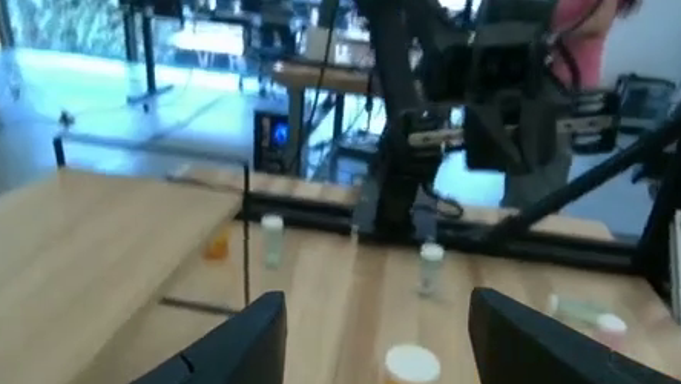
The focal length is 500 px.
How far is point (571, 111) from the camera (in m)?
0.430
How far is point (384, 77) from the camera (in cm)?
69.2
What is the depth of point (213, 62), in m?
4.069
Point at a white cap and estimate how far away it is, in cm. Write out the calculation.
Pixel: (413, 367)
Opposite edges: (385, 365), (439, 365)
Span in pixels = 439 − 385 = 54 px
Real span ≈ 4.5 cm
Distance from the camera = focal length × real span / span in pixels = 500 × 4.5 / 54 = 41.7 cm
